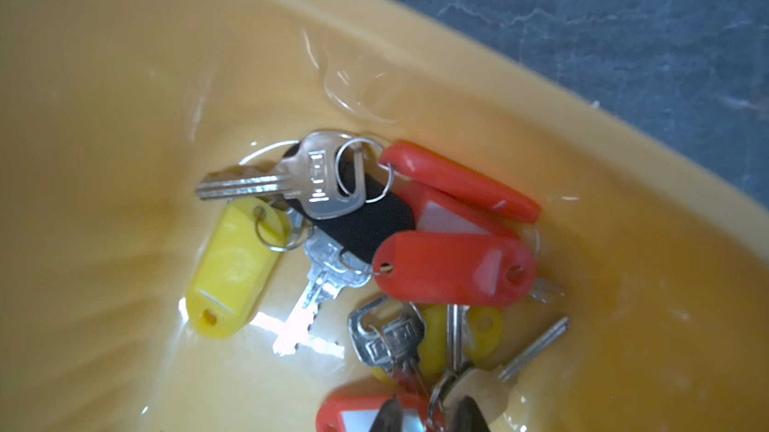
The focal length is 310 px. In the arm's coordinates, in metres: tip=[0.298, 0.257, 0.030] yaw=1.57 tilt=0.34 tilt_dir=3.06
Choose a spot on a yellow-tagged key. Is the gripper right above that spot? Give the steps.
Yellow-tagged key: pixel (237, 262)
Spot straight below the gripper: (430, 395)
Offset right in the picture ≈ -0.062 m
Offset up in the picture ≈ 0.039 m
Picture right, in the arm's axes = (cos(yaw), sin(yaw)) = (cos(1.57), sin(1.57)) = (0.001, 1.000)
Picture up, in the arm's axes = (-sin(yaw), cos(yaw)) = (-1.000, 0.001)
Move = offset right * picture right + offset up * picture up = -0.062 * (0.001, 1.000) + 0.039 * (-1.000, 0.001) = (-0.039, -0.062) m
Target = tip + move = (0.298, 0.257) + (-0.039, -0.062) = (0.259, 0.195) m
Length of the move = sqrt((-0.039)^2 + (-0.062)^2) = 0.073 m
Lined up (within 0.02 m)? 0.073 >= 0.02, so no
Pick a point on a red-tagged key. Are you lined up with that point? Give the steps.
Red-tagged key: pixel (415, 162)
Spot straight below the gripper: (430, 395)
Offset right in the picture ≈ -0.005 m
Offset up in the picture ≈ 0.069 m
Picture right, in the arm's axes = (cos(yaw), sin(yaw)) = (cos(1.57), sin(1.57)) = (0.001, 1.000)
Picture up, in the arm's axes = (-sin(yaw), cos(yaw)) = (-1.000, 0.001)
Move = offset right * picture right + offset up * picture up = -0.005 * (0.001, 1.000) + 0.069 * (-1.000, 0.001) = (-0.069, -0.005) m
Target = tip + move = (0.298, 0.257) + (-0.069, -0.005) = (0.229, 0.252) m
Length of the move = sqrt((-0.069)^2 + (-0.005)^2) = 0.069 m
Lined up (within 0.02 m)? 0.069 >= 0.02, so no
